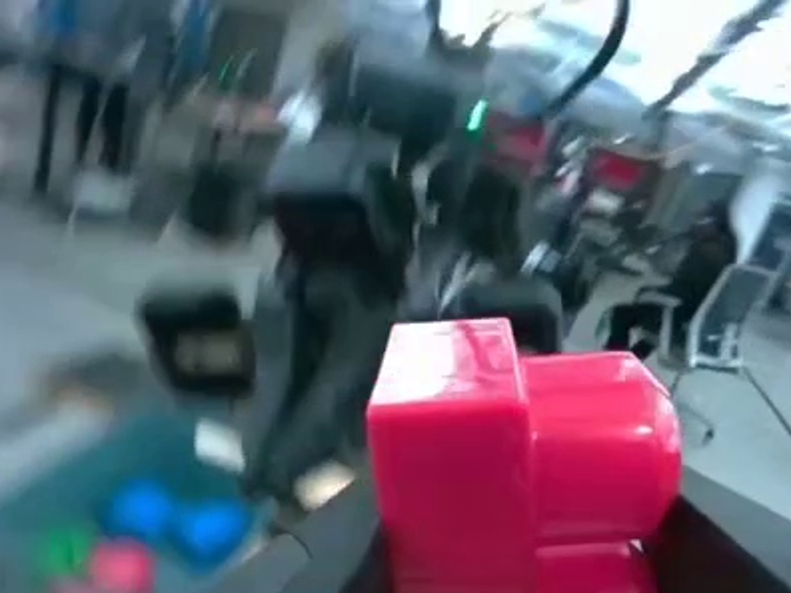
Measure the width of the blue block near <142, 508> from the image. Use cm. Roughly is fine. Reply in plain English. In reality, the blue block near <142, 508> is 7 cm wide.
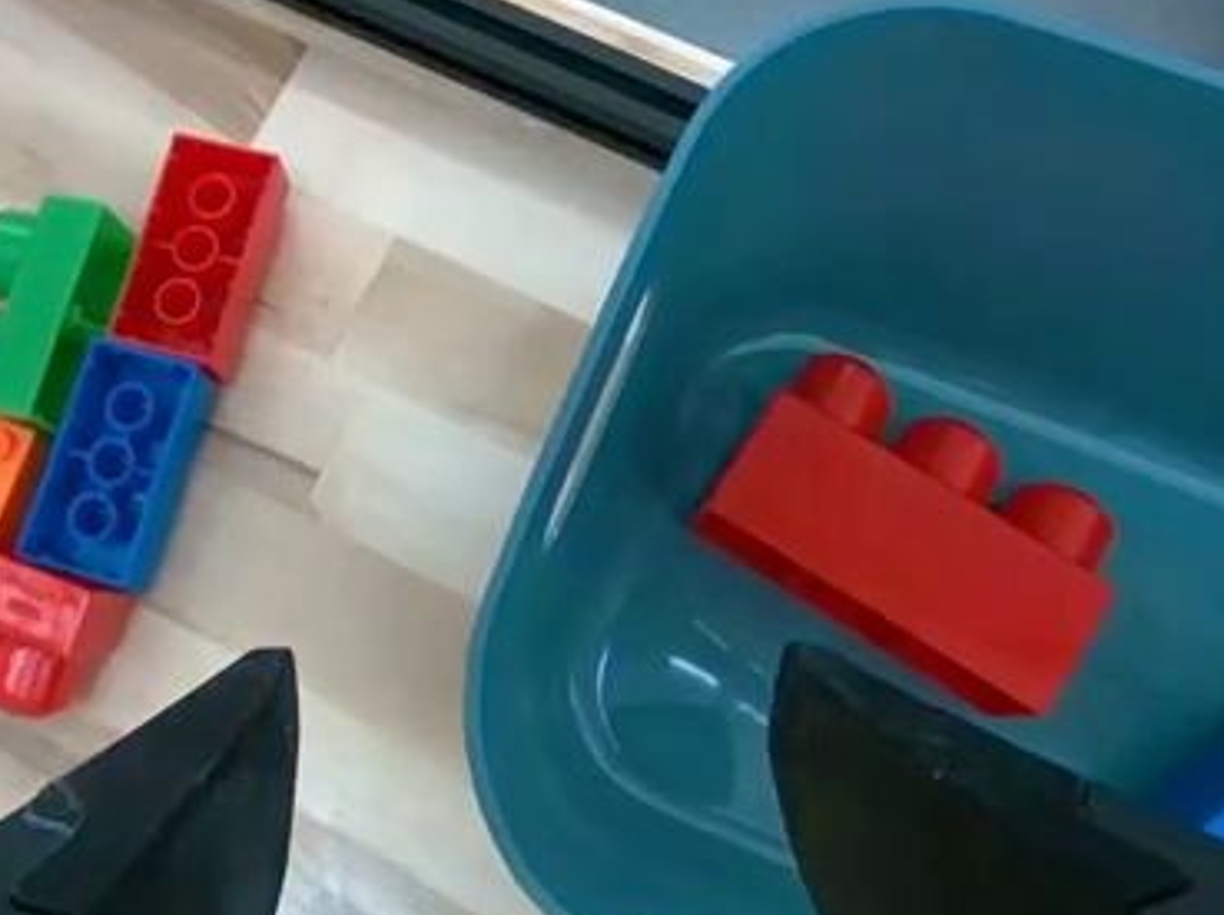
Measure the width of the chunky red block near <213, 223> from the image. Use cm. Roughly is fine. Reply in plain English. In reality, the chunky red block near <213, 223> is 4 cm wide.
